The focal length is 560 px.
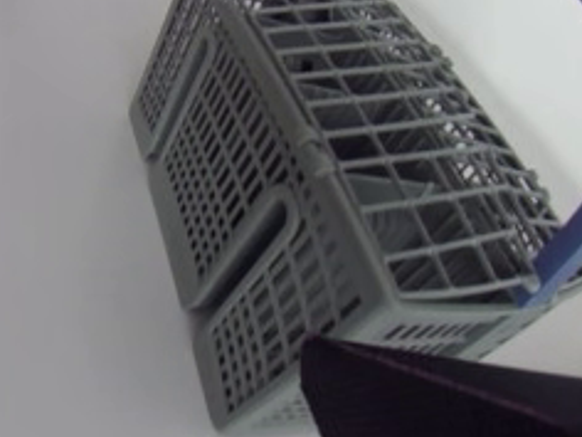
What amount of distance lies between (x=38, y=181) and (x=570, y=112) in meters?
0.677

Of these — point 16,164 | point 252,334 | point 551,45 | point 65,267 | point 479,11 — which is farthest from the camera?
point 479,11

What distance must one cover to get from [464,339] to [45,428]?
0.526 feet

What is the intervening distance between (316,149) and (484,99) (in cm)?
58.7

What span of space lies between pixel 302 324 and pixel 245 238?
4.6cm

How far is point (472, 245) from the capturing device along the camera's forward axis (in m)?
0.187

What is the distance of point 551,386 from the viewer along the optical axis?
63mm

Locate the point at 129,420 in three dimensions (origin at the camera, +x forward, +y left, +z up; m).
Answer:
(0.213, 0.063, -0.084)

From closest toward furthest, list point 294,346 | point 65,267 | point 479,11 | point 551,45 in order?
point 294,346 < point 65,267 < point 551,45 < point 479,11

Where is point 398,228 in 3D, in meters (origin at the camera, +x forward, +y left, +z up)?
(0.188, -0.037, -0.003)

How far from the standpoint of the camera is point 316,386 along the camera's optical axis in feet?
0.339

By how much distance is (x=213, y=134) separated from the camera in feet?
0.801

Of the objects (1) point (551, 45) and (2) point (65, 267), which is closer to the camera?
(2) point (65, 267)

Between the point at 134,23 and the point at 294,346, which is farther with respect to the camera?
the point at 134,23

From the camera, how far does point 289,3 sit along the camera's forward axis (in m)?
0.247

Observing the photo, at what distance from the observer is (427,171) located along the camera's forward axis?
0.211 m

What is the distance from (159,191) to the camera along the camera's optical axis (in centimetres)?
29.1

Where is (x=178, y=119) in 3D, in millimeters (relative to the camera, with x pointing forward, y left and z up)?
(273, 55, 49)

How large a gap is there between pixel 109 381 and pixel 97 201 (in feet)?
0.331

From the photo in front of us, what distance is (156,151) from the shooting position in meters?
0.296

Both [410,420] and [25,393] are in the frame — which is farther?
[25,393]

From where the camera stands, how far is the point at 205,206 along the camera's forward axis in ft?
0.812

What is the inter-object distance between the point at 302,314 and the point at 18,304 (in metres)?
0.122
